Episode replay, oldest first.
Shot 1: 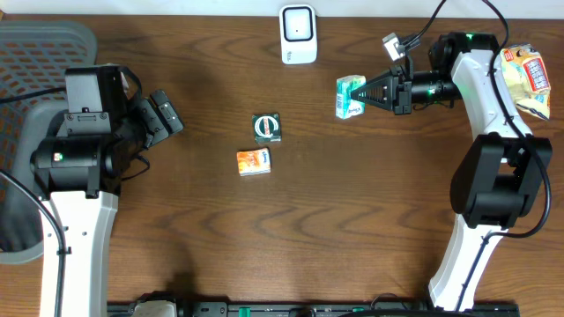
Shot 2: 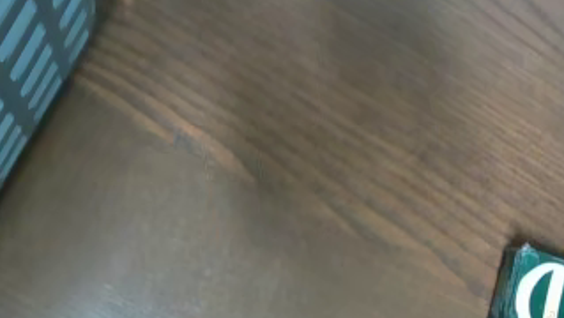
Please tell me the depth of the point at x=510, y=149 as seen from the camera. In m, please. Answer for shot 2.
Roughly 0.411m.
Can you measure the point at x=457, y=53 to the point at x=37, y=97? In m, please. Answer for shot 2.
Roughly 0.281m.
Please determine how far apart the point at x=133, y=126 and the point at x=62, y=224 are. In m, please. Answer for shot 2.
Roughly 0.074m.
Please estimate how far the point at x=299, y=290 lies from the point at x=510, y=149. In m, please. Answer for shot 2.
Roughly 0.186m.
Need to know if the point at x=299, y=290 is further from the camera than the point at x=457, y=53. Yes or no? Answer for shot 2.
No.
